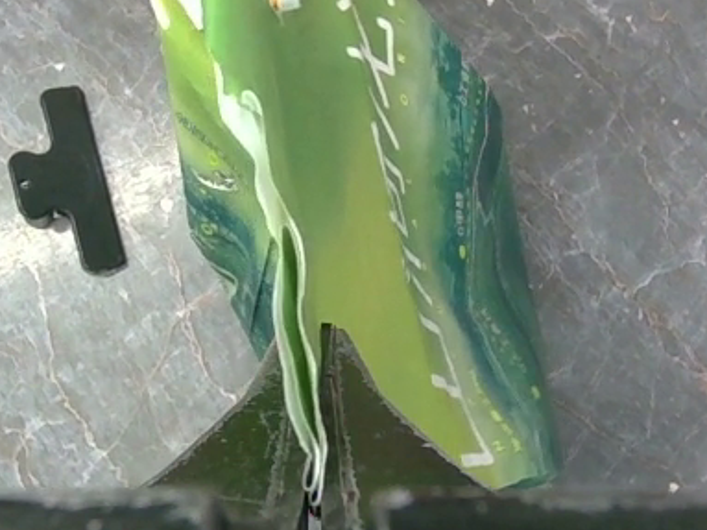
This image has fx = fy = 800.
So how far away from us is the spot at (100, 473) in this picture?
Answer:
393 mm from the camera.
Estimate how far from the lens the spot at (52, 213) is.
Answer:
Maybe 403 mm.
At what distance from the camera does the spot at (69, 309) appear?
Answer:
405 mm.
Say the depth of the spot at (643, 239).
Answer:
409 mm, roughly.
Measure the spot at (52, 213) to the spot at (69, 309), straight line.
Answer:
They're about 50 mm apart.
